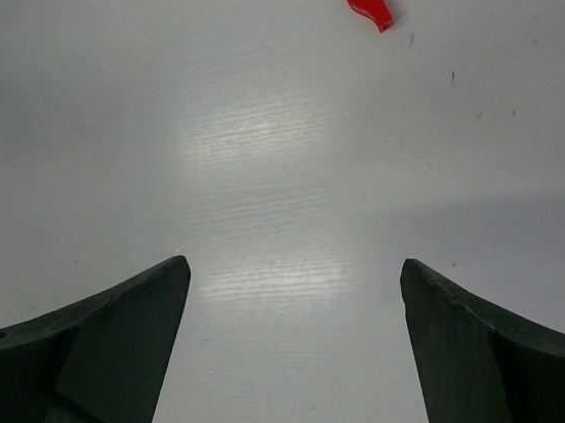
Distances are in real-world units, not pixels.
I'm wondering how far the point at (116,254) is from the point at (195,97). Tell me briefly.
approx 0.153 meters
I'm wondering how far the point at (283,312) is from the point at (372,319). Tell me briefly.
approx 0.069 meters
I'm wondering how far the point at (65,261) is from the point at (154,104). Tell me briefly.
approx 0.170 meters
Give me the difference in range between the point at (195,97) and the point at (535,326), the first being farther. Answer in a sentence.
I'd say 0.225 meters.
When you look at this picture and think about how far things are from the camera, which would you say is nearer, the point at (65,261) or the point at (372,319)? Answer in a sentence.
The point at (372,319) is closer.
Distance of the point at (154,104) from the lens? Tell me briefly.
Roughly 0.318 meters.
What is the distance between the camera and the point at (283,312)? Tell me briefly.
About 0.316 meters from the camera.
